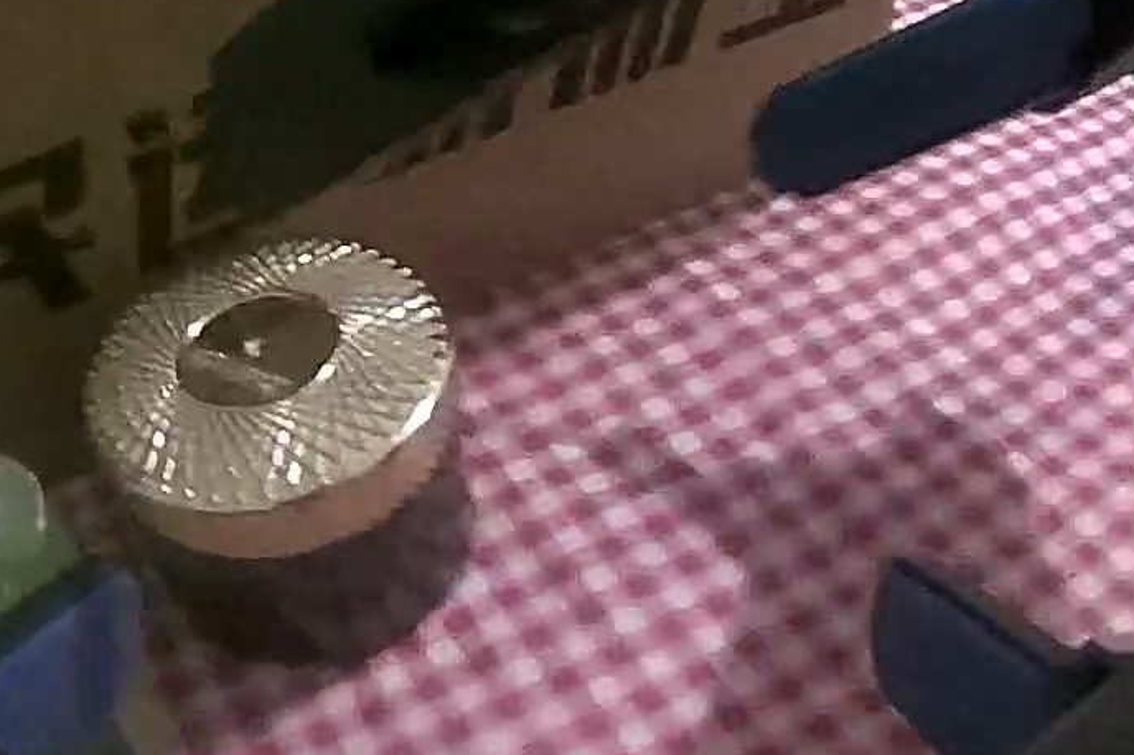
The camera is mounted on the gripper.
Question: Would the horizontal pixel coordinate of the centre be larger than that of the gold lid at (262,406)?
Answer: yes

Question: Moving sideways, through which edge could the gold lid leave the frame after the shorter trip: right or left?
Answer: left

